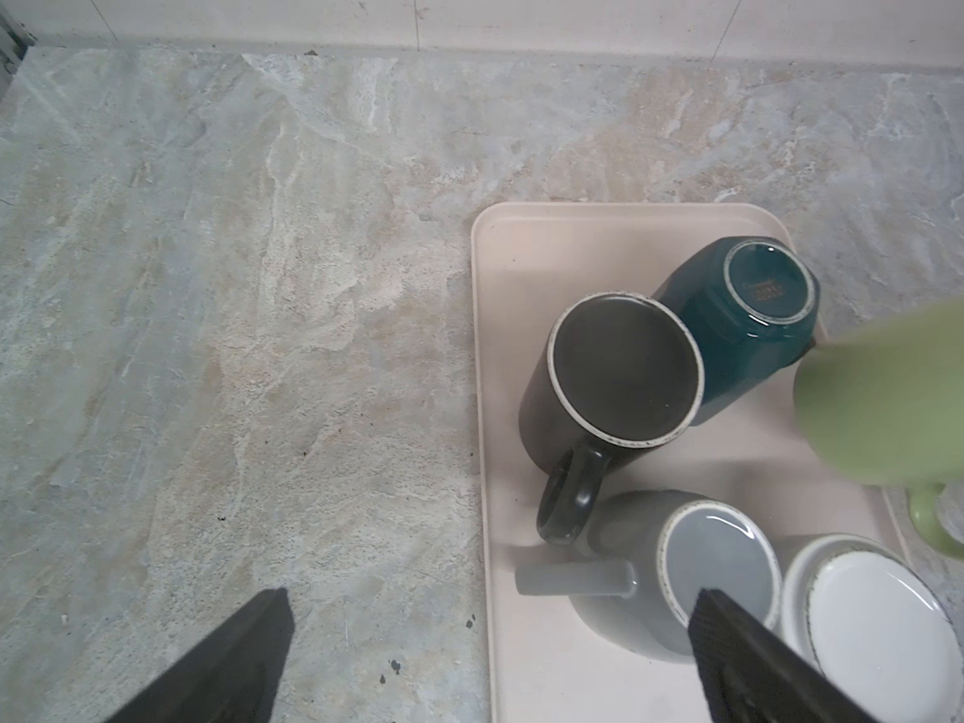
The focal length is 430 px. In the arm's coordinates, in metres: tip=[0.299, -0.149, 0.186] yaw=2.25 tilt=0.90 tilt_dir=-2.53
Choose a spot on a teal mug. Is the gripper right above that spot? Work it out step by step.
Teal mug: at (741, 316)
Where the gripper would land: (470, 581)
Gap right in the image ~ 0.125 m
Gap up in the image ~ 0.109 m
Image right, in the arm's axes = (cos(yaw), sin(yaw)) = (cos(2.25), sin(2.25)) = (-0.628, 0.778)
Image up, in the arm's axes = (-sin(yaw), cos(yaw)) = (-0.778, -0.628)
Move = gap right * image right + gap up * image up = 0.125 * (-0.628, 0.778) + 0.109 * (-0.778, -0.628) = (-0.163, 0.029) m
New position = tip + move = (0.299, -0.149) + (-0.163, 0.029) = (0.136, -0.120) m
Distance to move = sqrt((-0.163)**2 + 0.029**2) = 0.166 m
Lined up (within 0.02 m)? 0.166 >= 0.02, so no
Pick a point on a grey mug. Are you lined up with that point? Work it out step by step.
Grey mug: at (694, 575)
Where the gripper would land: (470, 581)
Gap right in the image ~ 0.086 m
Gap up in the image ~ 0.004 m
Image right, in the arm's axes = (cos(yaw), sin(yaw)) = (cos(2.25), sin(2.25)) = (-0.628, 0.778)
Image up, in the arm's axes = (-sin(yaw), cos(yaw)) = (-0.778, -0.628)
Move = gap right * image right + gap up * image up = 0.086 * (-0.628, 0.778) + 0.004 * (-0.778, -0.628) = (-0.057, 0.064) m
New position = tip + move = (0.299, -0.149) + (-0.057, 0.064) = (0.242, -0.085) m
Distance to move = sqrt((-0.057)**2 + 0.064**2) = 0.086 m
Lined up (within 0.02 m)? 0.086 >= 0.02, so no
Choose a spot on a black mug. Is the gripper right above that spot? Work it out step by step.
Black mug: at (614, 374)
Where the gripper would land: (470, 581)
Gap right in the image ~ 0.065 m
Gap up in the image ~ 0.085 m
Image right, in the arm's axes = (cos(yaw), sin(yaw)) = (cos(2.25), sin(2.25)) = (-0.628, 0.778)
Image up, in the arm's axes = (-sin(yaw), cos(yaw)) = (-0.778, -0.628)
Move = gap right * image right + gap up * image up = 0.065 * (-0.628, 0.778) + 0.085 * (-0.778, -0.628) = (-0.107, -0.003) m
New position = tip + move = (0.299, -0.149) + (-0.107, -0.003) = (0.192, -0.152) m
Distance to move = sqrt((-0.107)**2 + (-0.003)**2) = 0.107 m
Lined up (within 0.02 m)? 0.107 >= 0.02, so no
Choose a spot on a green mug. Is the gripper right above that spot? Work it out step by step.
Green mug: at (933, 388)
Where the gripper would land: (470, 581)
Gap right in the image ~ 0.207 m
Gap up in the image ~ 0.076 m
Image right, in the arm's axes = (cos(yaw), sin(yaw)) = (cos(2.25), sin(2.25)) = (-0.628, 0.778)
Image up, in the arm's axes = (-sin(yaw), cos(yaw)) = (-0.778, -0.628)
Move = gap right * image right + gap up * image up = 0.207 * (-0.628, 0.778) + 0.076 * (-0.778, -0.628) = (-0.189, 0.113) m
New position = tip + move = (0.299, -0.149) + (-0.189, 0.113) = (0.110, -0.036) m
Distance to move = sqrt((-0.189)**2 + 0.113**2) = 0.220 m
Lined up (within 0.02 m)? 0.220 >= 0.02, so no
